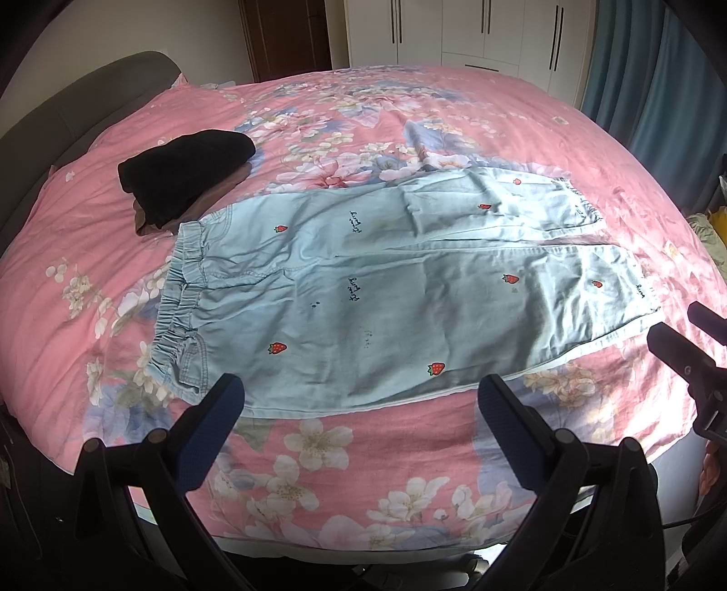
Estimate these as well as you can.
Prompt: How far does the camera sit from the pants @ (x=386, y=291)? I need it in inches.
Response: Maybe 11.9 in.

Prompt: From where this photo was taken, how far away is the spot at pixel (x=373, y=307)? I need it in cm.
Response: Close to 29.1 cm.

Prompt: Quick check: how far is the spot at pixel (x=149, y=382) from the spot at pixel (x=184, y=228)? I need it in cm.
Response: ~22.4 cm

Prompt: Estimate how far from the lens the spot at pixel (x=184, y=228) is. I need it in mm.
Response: Roughly 342 mm from the viewpoint.

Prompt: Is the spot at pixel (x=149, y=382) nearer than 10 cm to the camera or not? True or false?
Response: False.

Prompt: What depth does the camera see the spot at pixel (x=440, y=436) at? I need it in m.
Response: Estimated at 0.213 m.

